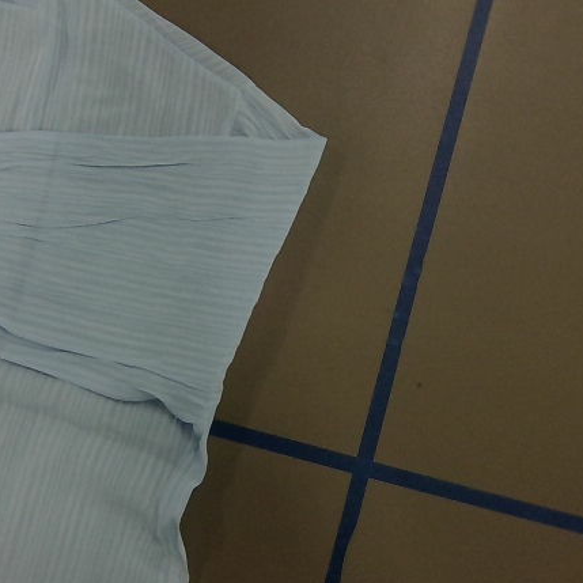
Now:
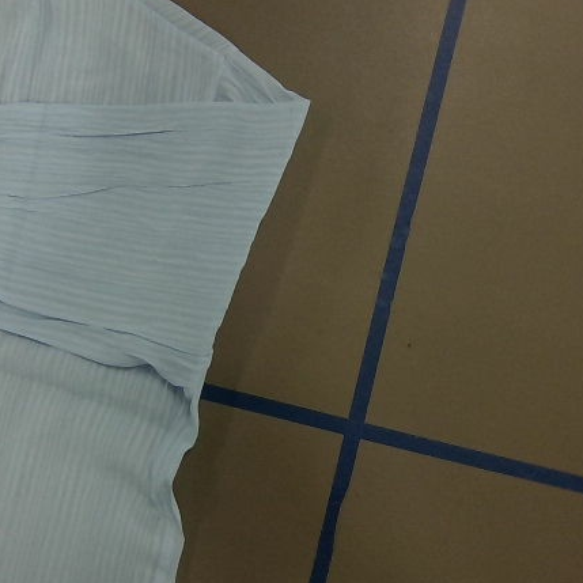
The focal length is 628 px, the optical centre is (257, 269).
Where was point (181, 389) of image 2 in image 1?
[190, 425]
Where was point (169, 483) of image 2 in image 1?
[176, 520]
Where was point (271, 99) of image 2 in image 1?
[287, 136]
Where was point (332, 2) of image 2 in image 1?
[349, 40]
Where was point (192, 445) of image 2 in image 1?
[200, 482]
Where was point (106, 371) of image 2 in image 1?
[114, 405]
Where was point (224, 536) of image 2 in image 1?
[230, 575]
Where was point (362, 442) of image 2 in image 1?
[370, 481]
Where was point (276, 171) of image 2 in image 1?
[291, 208]
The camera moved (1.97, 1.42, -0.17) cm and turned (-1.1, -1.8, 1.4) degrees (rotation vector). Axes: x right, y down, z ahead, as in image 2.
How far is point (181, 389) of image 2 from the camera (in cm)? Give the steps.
In image 1: (190, 425)
Lens distortion: small
Corrected for the turn = (190, 425) rotated by (1.1, 1.8, -1.4) degrees = (214, 413)
Parallax in x = 214 - 181 = 33 px
Pixels from centre = 214 - 257 = -43 px
Depth = (focal length * move right - pixels from centre * move ahead) / parallax = (628 * 1.97 - (-43) * (-0.17)) / 33 = (1237.16 - 7.31) / 33 = 1229.85 / 33 = 37.3 cm
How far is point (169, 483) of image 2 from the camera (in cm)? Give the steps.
In image 1: (176, 520)
Lens distortion: small
Corrected for the turn = (176, 520) rotated by (1.1, 1.8, -1.4) degrees = (202, 507)
Parallax in x = 202 - 169 = 33 px
Pixels from centre = 202 - 257 = -55 px
Depth = (focal length * move right - pixels from centre * move ahead) / parallax = (628 * 1.97 - (-55) * (-0.17)) / 33 = (1237.16 - 9.35) / 33 = 1227.81 / 33 = 37.2 cm
